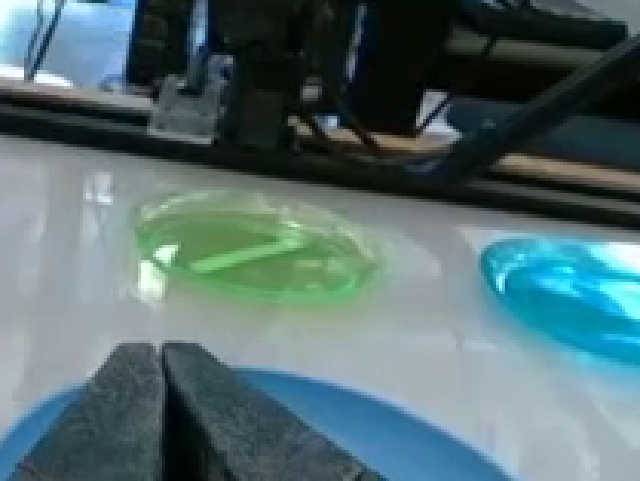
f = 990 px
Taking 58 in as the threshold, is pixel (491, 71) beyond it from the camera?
nope

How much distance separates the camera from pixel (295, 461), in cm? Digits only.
7.8

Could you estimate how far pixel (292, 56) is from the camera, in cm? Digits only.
75.9

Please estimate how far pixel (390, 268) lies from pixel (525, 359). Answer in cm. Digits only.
11.3

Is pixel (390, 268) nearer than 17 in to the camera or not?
nope

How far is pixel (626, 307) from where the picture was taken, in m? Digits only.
0.637

